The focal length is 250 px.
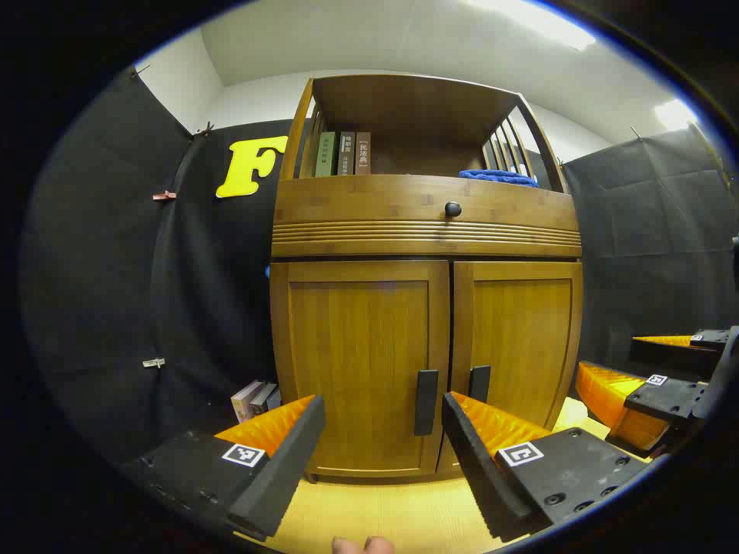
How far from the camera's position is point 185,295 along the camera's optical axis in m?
0.756

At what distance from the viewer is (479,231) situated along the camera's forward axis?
0.368 meters

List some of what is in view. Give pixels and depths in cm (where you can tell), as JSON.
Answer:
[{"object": "pale wooden floor", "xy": [384, 515]}, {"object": "blue cloth", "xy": [499, 178]}, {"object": "shoe cabinet", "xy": [426, 231], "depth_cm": 37.2}, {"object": "round black knob", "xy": [453, 208], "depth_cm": 35.1}]

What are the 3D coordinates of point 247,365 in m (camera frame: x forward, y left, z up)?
(0.796, 0.467, -0.377)

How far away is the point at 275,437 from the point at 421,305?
31.6cm

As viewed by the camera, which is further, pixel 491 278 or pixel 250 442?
pixel 491 278

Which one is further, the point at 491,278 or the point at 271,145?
the point at 271,145

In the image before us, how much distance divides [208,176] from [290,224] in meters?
0.778

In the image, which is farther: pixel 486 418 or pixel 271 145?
pixel 271 145

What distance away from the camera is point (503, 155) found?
61.9 centimetres

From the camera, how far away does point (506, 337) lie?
0.360 m

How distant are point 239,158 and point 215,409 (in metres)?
1.205

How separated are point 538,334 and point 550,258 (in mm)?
161

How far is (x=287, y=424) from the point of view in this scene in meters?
0.106

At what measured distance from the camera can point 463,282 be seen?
14.48 inches

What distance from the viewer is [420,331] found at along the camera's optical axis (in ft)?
1.228

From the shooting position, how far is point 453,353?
14.44 inches

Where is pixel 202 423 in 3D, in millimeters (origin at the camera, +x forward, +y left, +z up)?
(721, 767, -736)
